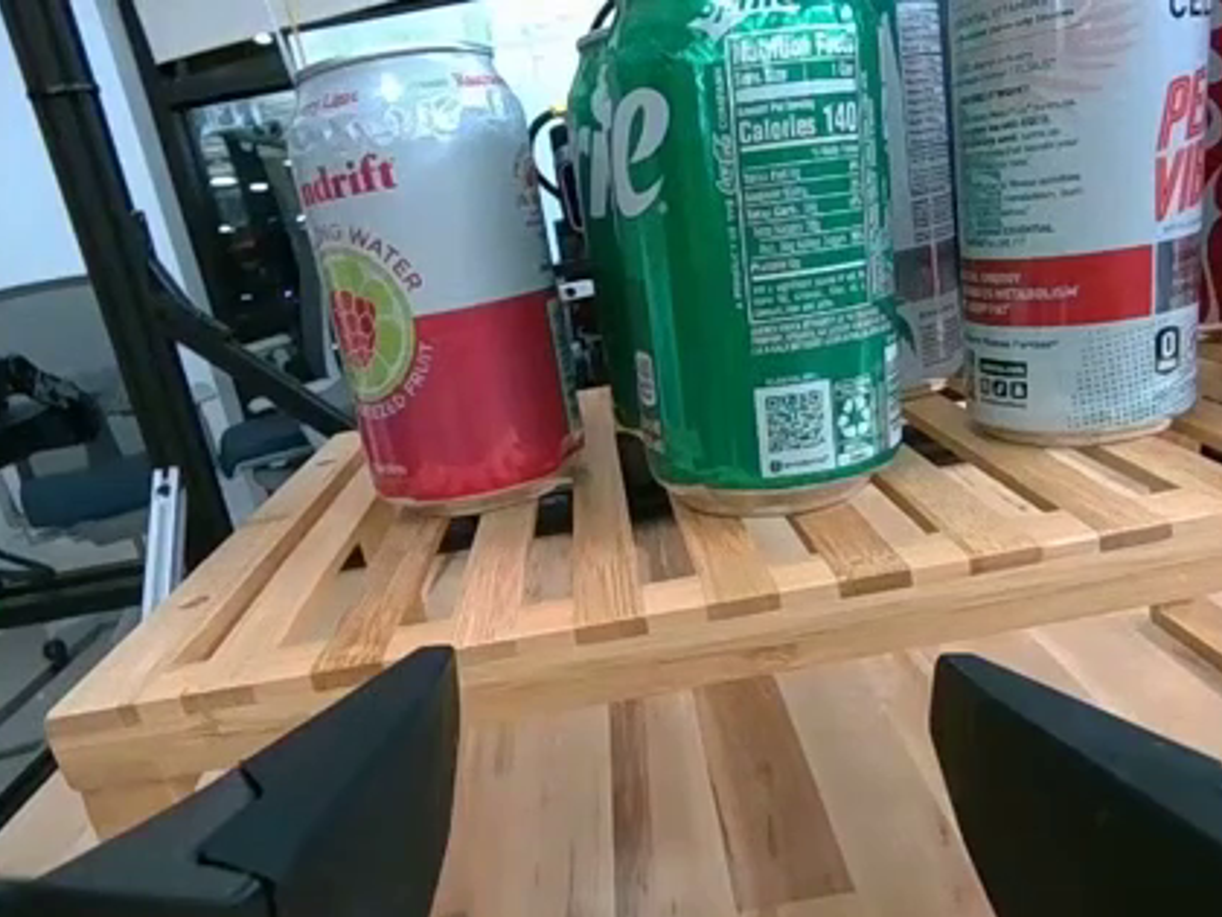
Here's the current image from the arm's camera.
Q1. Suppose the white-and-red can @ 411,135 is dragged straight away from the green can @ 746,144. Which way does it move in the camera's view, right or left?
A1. left

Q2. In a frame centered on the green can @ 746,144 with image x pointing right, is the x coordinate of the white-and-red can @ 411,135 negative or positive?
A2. negative

